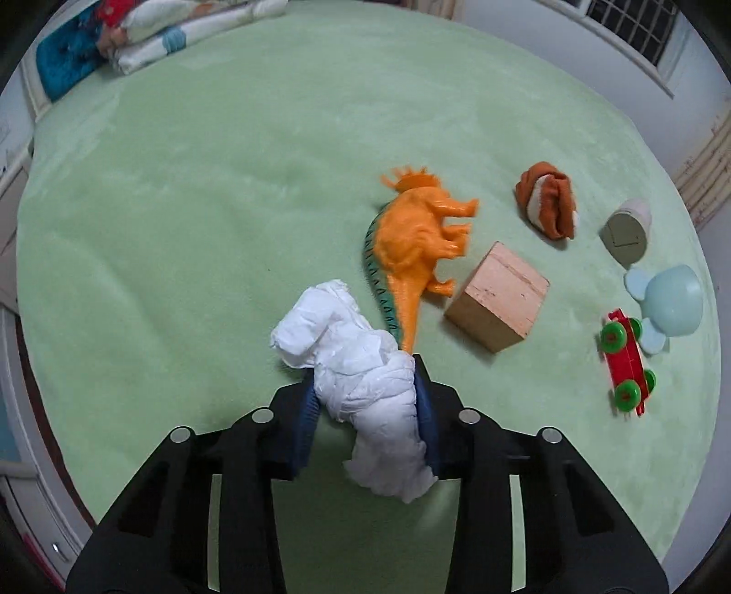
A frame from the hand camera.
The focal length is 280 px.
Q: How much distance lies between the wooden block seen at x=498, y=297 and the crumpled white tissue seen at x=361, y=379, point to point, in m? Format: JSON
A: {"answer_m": 0.069}
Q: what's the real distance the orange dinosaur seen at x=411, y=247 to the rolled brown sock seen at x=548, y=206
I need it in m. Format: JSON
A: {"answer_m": 0.117}
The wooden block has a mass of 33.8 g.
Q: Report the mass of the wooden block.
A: The wooden block has a mass of 33.8 g.
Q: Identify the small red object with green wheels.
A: It is a toy car.
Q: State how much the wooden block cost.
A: I can't tell what the wooden block cost from the photo.
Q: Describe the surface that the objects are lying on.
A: The objects are lying on a broad, light green fabric surface that looks like a bed.
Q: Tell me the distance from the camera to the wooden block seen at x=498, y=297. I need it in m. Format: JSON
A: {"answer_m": 0.114}
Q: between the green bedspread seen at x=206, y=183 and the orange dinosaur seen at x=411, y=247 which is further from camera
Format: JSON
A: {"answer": "green bedspread"}
